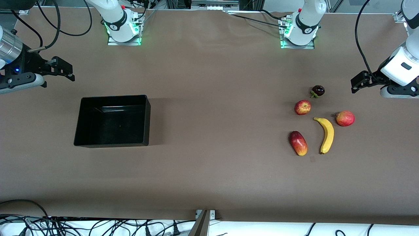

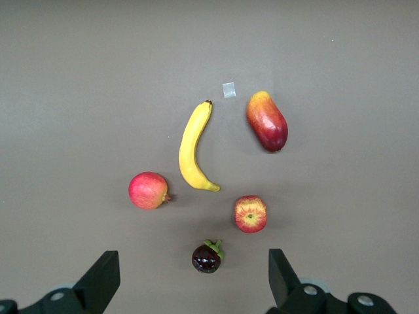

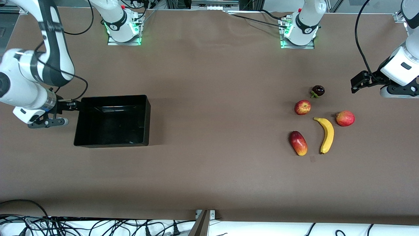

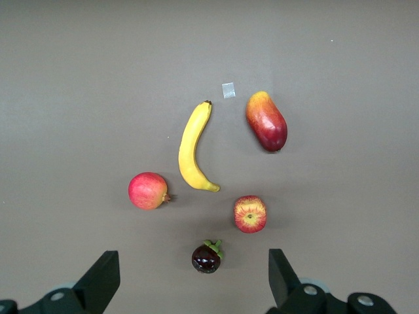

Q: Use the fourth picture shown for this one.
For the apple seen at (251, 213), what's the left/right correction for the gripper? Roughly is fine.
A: Right 0.09 meters.
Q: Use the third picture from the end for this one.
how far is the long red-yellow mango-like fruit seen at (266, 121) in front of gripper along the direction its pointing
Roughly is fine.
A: 0.32 meters.
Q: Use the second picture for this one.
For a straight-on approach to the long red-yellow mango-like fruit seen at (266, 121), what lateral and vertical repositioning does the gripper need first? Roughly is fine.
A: Right 0.11 meters, then up 0.11 meters.
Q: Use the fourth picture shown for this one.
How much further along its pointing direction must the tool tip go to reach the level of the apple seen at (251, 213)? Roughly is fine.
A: 0.32 meters.
